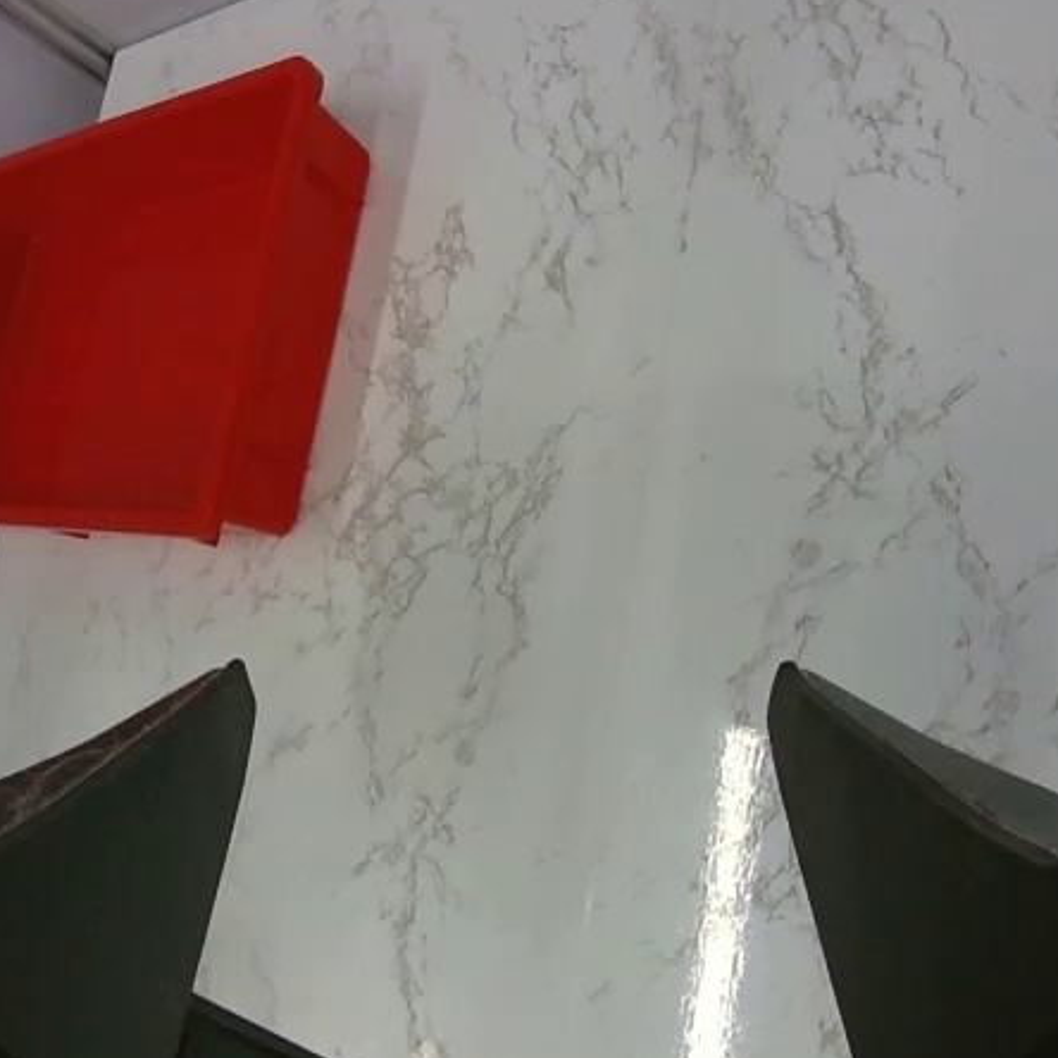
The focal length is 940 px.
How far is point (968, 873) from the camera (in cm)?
8.5
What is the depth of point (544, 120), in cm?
53.4
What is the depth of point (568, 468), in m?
0.475
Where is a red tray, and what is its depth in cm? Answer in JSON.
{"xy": [122, 332], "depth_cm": 71.4}
